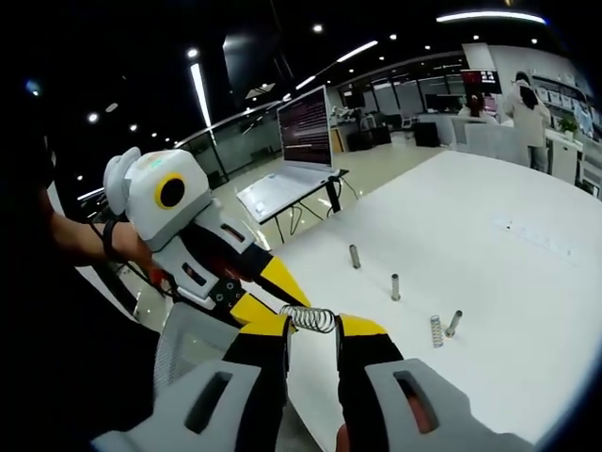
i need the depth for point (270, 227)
263.6 centimetres
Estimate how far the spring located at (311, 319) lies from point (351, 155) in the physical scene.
487.6 centimetres
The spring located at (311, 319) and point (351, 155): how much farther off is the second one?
438.8 centimetres
